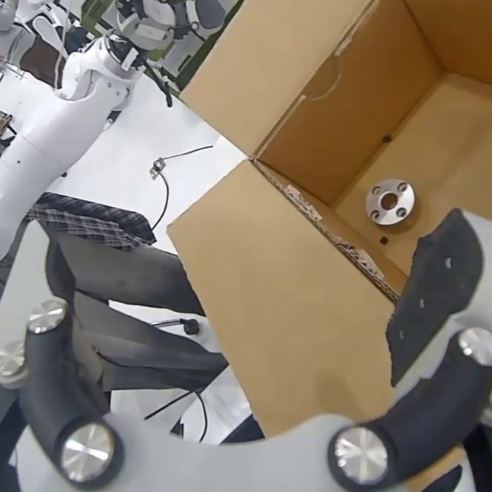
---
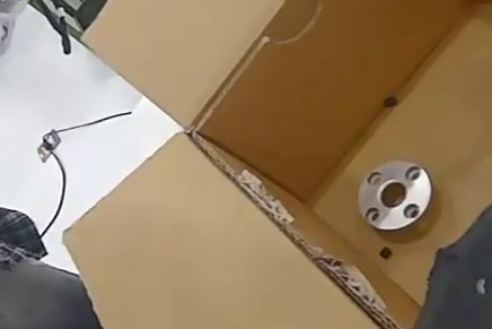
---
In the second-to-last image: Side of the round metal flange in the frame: right.
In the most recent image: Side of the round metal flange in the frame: right.
